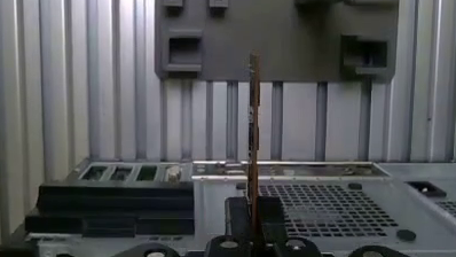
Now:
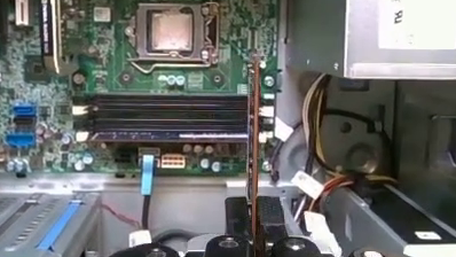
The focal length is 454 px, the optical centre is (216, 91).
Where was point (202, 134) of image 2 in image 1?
out of view
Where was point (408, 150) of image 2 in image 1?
out of view
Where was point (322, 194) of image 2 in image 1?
out of view
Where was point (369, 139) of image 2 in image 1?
out of view
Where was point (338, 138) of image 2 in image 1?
out of view
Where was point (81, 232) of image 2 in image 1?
out of view
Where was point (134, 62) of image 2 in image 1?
out of view
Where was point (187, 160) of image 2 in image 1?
out of view
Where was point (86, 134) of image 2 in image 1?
out of view
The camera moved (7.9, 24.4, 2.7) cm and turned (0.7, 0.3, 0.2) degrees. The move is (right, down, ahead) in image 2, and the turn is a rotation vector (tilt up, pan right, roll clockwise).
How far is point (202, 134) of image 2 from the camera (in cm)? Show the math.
Match in image 1: out of view, so can't triangulate
Depth by eye: about 36.2 cm
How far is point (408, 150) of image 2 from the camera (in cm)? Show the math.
Match in image 1: out of view, so can't triangulate
Depth by eye: about 37.0 cm
